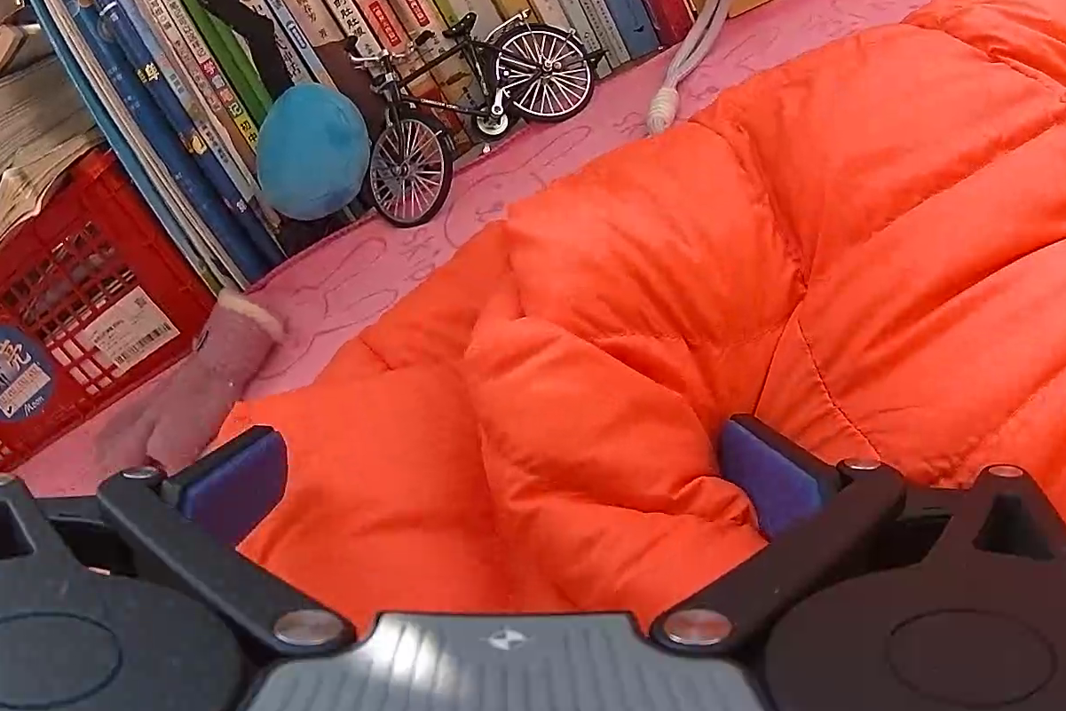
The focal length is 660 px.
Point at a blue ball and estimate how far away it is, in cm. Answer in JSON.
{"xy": [312, 148], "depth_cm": 34.6}
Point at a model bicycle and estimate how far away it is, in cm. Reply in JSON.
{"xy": [534, 73], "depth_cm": 39.8}
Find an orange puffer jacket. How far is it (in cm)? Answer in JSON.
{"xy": [953, 264], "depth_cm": 11.7}
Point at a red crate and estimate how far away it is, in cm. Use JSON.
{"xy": [51, 333], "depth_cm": 37.3}
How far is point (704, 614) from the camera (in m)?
0.06
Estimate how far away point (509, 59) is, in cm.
39.8
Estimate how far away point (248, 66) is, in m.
0.36
